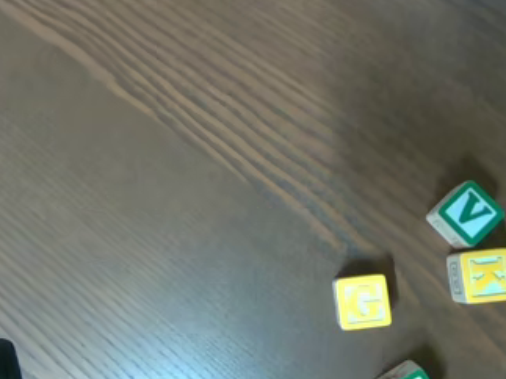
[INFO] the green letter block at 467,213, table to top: 3.0 cm.
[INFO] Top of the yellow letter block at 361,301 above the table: 3.1 cm.
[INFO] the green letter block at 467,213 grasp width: 3.5 cm.
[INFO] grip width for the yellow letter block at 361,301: 3.2 cm.
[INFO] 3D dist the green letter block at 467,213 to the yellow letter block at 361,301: 8.4 cm.
